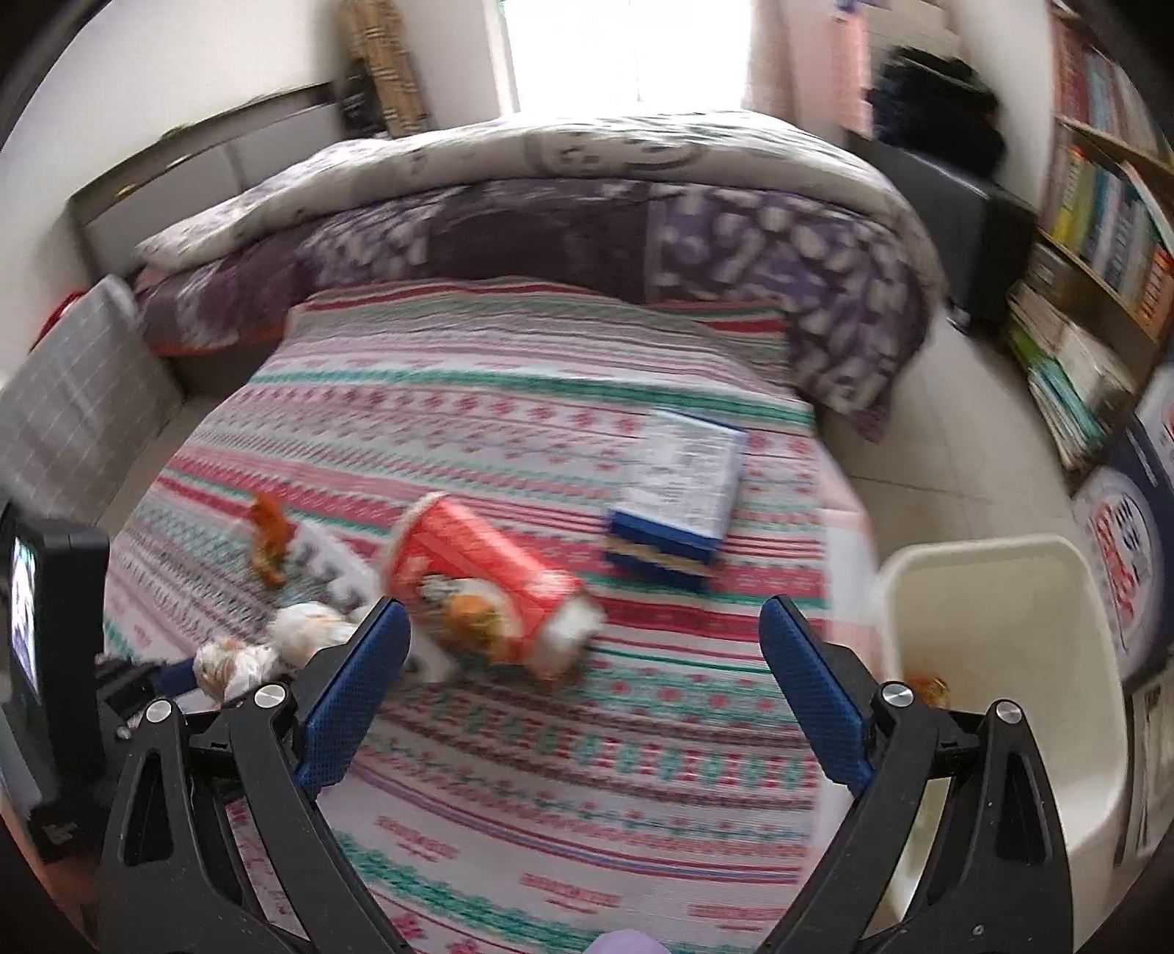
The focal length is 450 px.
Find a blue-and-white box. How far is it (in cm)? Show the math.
Location: (670, 514)
Edge pixels: (626, 481), (730, 516)
Size in the image = √((730 − 626)² + (516 − 481)²) = 110 px
Real size ≈ 5.6 cm
Depth = focal length × real size ÷ size in the image = 450 × 5.6 ÷ 110 = 22.9 cm
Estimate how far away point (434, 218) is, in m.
0.45
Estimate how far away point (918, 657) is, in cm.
24.9
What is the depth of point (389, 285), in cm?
48.6
